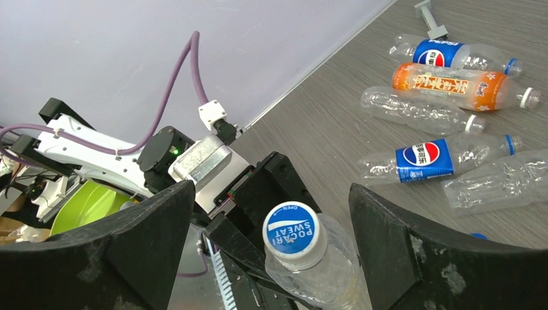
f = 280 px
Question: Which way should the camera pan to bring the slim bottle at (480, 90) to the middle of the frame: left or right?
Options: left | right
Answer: right

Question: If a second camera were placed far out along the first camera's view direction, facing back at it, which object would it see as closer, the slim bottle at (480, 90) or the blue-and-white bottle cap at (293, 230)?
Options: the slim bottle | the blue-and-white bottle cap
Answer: the slim bottle

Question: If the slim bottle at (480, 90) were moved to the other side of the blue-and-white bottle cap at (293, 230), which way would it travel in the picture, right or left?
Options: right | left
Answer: left

